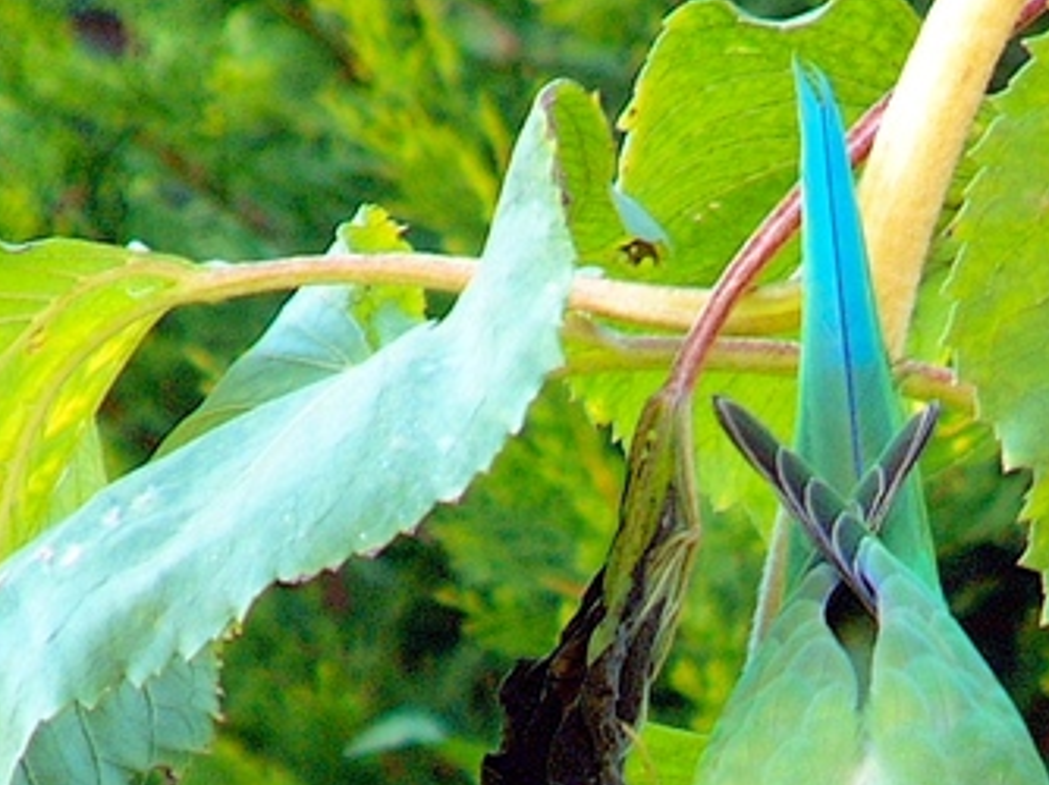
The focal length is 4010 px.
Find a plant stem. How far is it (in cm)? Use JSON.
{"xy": [460, 277], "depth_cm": 100.0}
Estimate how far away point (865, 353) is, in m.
0.972
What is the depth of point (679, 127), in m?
1.180
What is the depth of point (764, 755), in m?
1.005
